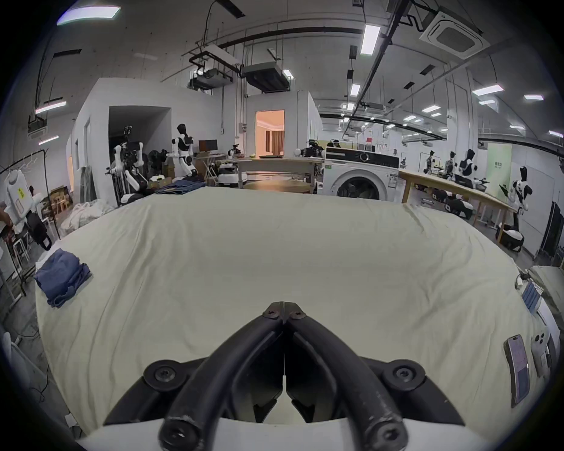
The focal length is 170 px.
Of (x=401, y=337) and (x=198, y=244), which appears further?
(x=198, y=244)

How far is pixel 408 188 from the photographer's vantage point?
44.06 inches

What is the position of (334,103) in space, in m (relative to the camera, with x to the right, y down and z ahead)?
(2.428, -5.731, 6.545)

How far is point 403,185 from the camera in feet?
3.79

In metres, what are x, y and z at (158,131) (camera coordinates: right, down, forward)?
(-3.707, -2.837, 3.802)

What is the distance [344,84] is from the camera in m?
5.87

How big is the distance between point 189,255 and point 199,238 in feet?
0.26

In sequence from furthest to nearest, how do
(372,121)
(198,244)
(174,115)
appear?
(372,121) → (174,115) → (198,244)

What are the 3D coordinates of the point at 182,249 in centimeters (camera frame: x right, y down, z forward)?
(-24.7, 5.8, 37.9)

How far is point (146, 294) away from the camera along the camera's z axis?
0.24 metres

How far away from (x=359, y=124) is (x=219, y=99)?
233.66 inches

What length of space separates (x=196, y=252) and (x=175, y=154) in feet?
12.27

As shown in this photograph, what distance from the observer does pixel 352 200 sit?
0.83m

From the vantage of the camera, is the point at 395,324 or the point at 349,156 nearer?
the point at 395,324

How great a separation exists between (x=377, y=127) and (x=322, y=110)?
264.9cm

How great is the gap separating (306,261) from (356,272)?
10.7 cm

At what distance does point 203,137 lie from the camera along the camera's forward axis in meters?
4.89

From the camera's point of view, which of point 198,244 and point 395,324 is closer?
point 395,324

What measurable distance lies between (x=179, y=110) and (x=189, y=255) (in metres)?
5.58

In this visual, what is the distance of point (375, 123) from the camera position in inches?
240.59

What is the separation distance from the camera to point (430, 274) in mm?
286

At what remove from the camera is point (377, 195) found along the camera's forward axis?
47.45 inches

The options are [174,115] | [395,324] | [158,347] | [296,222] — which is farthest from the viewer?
[174,115]
